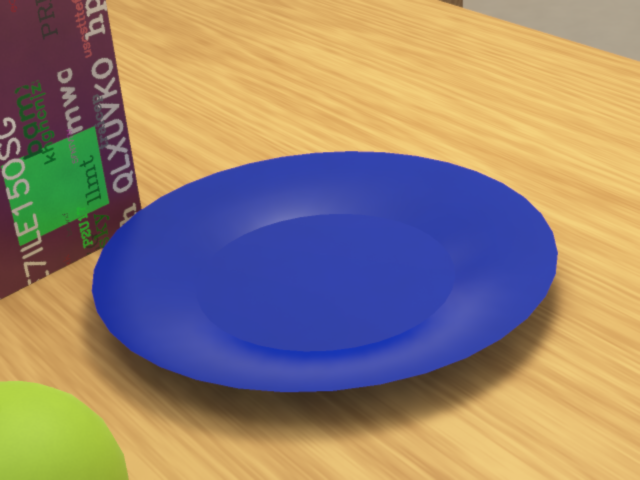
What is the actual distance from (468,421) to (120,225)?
0.686 ft

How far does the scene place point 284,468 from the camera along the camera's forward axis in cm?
39.5

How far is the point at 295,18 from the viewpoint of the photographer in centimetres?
80.1

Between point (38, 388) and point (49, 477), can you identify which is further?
point (38, 388)

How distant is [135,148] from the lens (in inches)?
24.91

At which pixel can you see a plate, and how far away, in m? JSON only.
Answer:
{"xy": [324, 271], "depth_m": 0.497}

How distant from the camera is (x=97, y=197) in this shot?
1.727 feet

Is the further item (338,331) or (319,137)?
(319,137)

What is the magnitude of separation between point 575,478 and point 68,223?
25.5 centimetres

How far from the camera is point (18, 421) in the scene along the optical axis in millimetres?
322

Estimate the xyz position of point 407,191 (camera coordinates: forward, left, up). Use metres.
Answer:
(0.542, -0.041, 0.023)

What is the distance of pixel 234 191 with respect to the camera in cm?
55.0

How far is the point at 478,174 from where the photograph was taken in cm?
53.9

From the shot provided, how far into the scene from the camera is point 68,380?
0.449 meters

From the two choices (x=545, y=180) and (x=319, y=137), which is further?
(x=319, y=137)

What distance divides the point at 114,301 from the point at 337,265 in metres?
0.097

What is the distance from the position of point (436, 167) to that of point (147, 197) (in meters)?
0.146

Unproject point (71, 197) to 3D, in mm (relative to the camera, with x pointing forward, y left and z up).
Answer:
(516, 111, 19)
